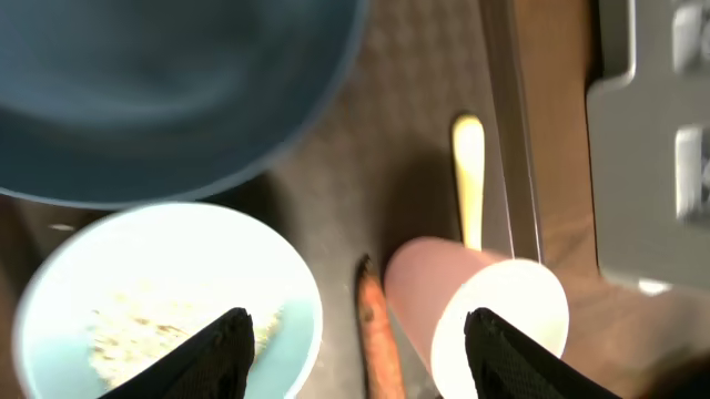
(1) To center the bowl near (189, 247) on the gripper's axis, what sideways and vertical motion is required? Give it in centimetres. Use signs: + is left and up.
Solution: 8.5, -3.0
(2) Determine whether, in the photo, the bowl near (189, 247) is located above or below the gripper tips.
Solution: above
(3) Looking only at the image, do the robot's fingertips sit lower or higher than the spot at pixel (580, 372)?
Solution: higher
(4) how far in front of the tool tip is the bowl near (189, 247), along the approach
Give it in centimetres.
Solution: 8.3
